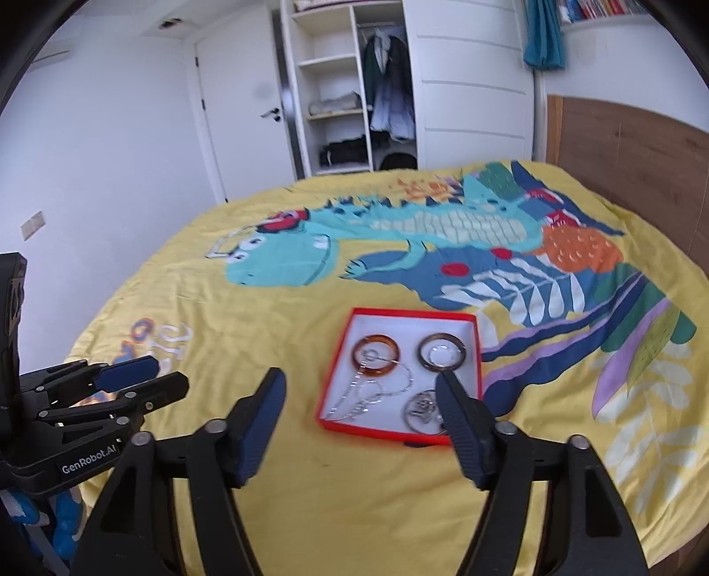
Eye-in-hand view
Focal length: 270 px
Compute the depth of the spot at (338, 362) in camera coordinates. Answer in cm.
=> 39.7 centimeters from the camera.
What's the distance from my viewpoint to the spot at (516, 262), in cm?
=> Estimated at 55.0 centimeters.
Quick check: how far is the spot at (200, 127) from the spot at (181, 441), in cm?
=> About 271.7 centimeters.
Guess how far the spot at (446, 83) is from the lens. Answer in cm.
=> 108.6 centimeters or so.
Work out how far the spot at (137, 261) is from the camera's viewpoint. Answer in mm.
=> Depth: 1385 millimeters.
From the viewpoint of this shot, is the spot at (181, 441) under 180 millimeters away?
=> Yes
